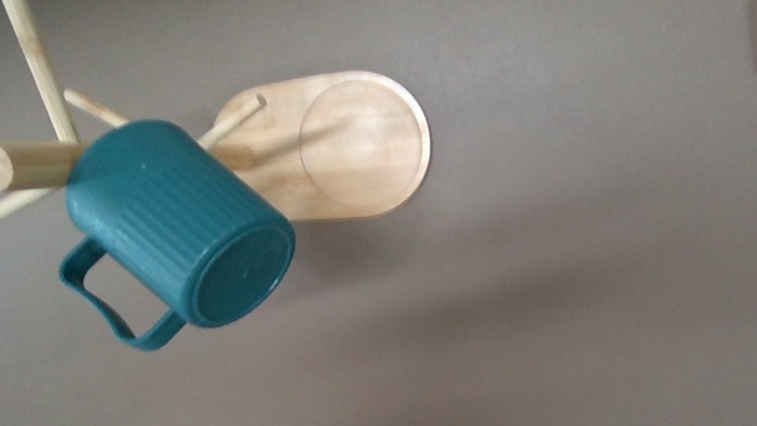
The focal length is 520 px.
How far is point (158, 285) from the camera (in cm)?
26.4
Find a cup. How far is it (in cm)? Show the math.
Position in the image: (173, 230)
Opposite edges: (75, 169), (245, 315)
Apparent size = sqrt((245 - 75)**2 + (315 - 169)**2) = 224 px
Physical size ~ 11.7 cm
Depth = focal length * physical size / apparent size = 520 * 11.7 / 224 = 27.2 cm
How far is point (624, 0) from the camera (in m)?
0.46
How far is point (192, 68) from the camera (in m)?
0.50
